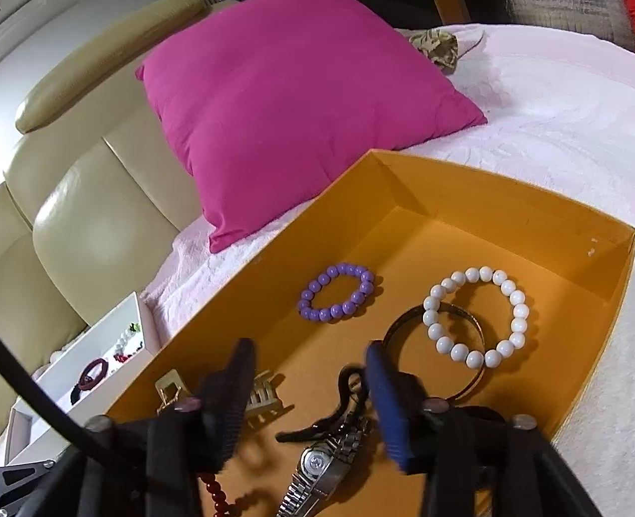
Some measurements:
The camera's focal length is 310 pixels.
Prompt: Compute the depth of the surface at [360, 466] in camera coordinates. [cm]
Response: 13.9 centimetres

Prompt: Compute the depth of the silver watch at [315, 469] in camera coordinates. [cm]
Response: 13.9 centimetres

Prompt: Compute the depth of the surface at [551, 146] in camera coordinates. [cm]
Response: 23.4 centimetres

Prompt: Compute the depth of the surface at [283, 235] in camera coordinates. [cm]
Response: 21.9 centimetres

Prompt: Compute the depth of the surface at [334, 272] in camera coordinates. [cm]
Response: 24.1 centimetres

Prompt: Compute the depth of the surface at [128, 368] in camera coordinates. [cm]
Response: 25.7 centimetres

